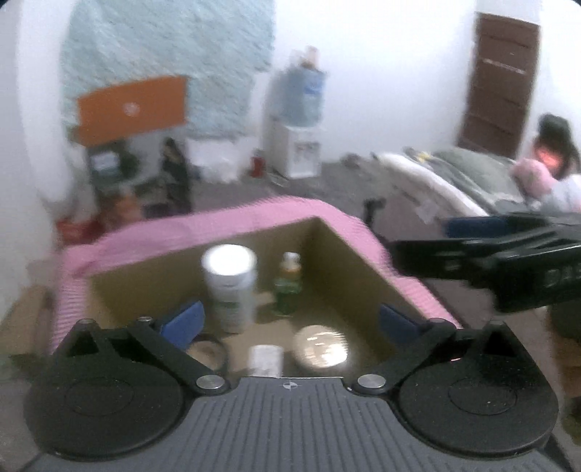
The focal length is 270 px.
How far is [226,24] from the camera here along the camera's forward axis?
1192mm

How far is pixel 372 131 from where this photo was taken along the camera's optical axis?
2.034m

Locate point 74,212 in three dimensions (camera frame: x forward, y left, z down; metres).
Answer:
(1.062, 1.103, -0.139)

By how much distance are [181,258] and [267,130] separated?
162.6cm

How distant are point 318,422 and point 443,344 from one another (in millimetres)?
52

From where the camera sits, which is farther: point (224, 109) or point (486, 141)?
point (486, 141)

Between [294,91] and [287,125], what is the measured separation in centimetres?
22.7

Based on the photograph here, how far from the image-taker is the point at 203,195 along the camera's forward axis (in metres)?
1.522

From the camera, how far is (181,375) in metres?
0.061

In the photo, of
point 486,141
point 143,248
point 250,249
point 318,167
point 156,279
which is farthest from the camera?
point 486,141

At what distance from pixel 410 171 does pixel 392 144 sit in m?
1.760

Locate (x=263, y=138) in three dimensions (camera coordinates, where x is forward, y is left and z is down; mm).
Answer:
(1748, 186, -686)

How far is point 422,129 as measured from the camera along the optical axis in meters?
2.225

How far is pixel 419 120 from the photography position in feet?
7.049

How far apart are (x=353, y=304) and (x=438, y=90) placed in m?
2.606

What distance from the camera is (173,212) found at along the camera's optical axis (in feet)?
3.685

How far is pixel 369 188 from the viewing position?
69.71 inches

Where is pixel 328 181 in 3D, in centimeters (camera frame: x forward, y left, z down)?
(179.4, -24.9, -39.3)

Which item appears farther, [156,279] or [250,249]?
[250,249]

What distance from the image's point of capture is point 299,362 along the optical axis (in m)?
0.267

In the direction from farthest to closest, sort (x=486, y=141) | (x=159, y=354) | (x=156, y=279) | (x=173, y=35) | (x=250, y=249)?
1. (x=486, y=141)
2. (x=173, y=35)
3. (x=250, y=249)
4. (x=156, y=279)
5. (x=159, y=354)

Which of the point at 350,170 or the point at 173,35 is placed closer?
the point at 173,35

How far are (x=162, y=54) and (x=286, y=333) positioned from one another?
1602 millimetres
